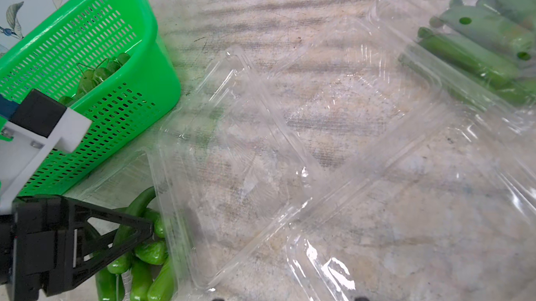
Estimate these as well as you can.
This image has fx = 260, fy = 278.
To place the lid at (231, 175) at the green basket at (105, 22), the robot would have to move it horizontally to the left in the image.
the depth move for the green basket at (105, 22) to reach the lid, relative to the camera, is closer
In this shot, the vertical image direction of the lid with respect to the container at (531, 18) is down.
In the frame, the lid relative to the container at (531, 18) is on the left.
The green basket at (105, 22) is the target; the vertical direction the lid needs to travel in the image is up.
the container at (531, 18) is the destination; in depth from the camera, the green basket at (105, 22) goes closer
